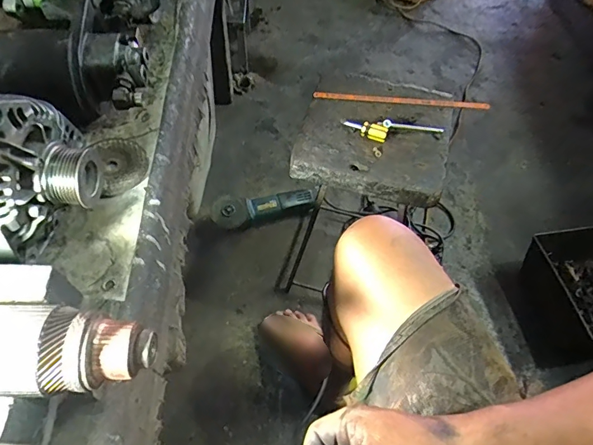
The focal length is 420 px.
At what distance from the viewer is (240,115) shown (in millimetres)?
1396

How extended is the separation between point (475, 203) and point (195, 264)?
818mm

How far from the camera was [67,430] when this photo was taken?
1.268 ft

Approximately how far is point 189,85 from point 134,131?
0.164m

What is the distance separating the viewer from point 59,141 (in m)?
0.453

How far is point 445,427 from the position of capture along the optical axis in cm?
36.2

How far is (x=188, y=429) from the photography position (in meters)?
0.875

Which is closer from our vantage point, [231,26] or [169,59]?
[169,59]

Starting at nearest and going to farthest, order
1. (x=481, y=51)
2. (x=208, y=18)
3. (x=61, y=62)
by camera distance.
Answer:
1. (x=61, y=62)
2. (x=208, y=18)
3. (x=481, y=51)

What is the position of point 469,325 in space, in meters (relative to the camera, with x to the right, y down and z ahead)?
(0.205, 0.121, 0.501)

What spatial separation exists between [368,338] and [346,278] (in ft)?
0.260

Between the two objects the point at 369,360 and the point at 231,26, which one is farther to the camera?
the point at 231,26

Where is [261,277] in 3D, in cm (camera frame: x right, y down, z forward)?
(-9.0, 14.0, 108.7)

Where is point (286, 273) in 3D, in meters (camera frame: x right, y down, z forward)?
(-0.026, 0.129, 1.082)

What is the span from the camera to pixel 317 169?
2.227 ft

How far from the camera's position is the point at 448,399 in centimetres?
46.5

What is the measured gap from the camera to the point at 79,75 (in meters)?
0.512

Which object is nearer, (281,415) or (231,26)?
(281,415)

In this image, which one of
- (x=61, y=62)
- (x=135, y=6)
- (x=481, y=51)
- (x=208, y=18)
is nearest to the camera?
(x=61, y=62)

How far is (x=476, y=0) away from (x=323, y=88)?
1.305 meters

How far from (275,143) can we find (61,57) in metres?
0.867

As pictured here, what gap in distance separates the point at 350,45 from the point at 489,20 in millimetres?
533

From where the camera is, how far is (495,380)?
47.8cm
